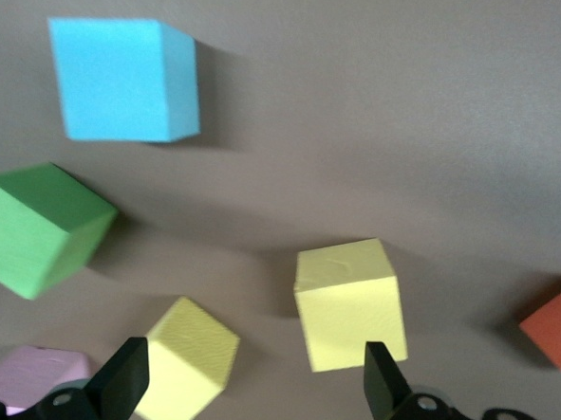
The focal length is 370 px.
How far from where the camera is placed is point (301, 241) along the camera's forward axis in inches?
10.83

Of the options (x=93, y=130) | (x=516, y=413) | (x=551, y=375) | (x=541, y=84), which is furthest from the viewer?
(x=551, y=375)

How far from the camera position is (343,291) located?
0.215 metres

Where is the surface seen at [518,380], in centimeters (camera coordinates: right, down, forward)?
(19.5, 14.0, 29.4)

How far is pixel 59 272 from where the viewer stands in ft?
0.842

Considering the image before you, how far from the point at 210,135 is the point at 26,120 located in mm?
136

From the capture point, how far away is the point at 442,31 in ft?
0.753

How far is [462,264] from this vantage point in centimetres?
27.0

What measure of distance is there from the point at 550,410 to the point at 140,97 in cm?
39.0

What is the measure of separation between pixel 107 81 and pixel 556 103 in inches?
10.71

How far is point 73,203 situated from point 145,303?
10.0 centimetres

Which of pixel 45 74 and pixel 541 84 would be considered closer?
pixel 541 84

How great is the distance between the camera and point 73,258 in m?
0.263

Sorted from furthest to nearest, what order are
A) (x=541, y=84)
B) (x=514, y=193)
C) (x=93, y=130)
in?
(x=514, y=193), (x=541, y=84), (x=93, y=130)

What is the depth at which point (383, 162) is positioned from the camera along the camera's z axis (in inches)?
10.01

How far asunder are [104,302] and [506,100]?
335 mm

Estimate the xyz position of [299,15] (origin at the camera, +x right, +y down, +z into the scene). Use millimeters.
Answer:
(12, -122, 233)

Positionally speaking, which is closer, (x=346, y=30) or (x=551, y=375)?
(x=346, y=30)

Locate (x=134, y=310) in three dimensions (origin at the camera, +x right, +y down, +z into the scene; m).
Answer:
(-0.122, 0.084, 0.304)

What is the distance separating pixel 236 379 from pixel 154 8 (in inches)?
11.49

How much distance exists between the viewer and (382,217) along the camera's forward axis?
0.265 meters

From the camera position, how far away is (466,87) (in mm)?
237

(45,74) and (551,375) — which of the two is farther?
(551,375)
